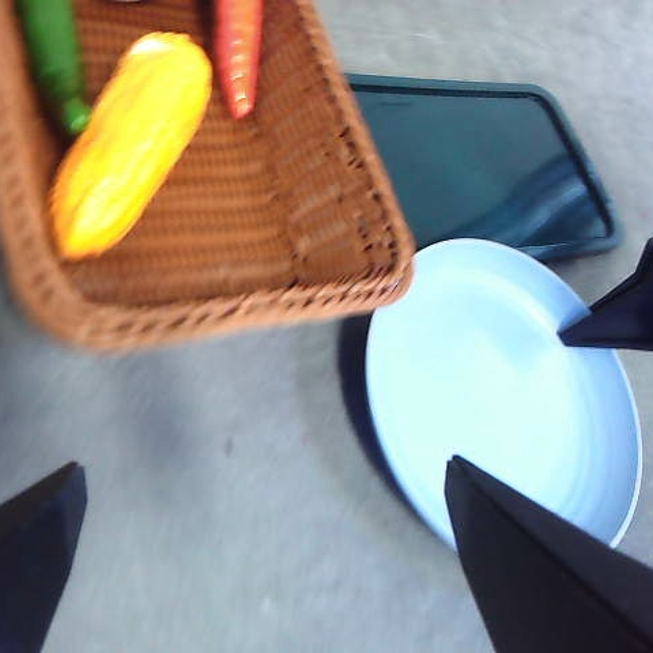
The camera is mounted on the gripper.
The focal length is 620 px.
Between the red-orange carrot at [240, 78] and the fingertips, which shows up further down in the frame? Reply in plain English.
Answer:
The fingertips are further down in the frame.
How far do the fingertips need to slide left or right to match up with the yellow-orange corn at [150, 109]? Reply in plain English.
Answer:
Probably 0.057 metres to the left.
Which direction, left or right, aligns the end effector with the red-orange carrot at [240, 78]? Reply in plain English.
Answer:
From what I can see, left.
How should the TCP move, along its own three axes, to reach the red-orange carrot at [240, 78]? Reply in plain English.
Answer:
Shift 0.017 metres to the left, 0.081 metres up and 0.291 metres forward.
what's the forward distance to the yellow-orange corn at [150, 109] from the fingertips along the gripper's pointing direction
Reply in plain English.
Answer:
0.209 metres.
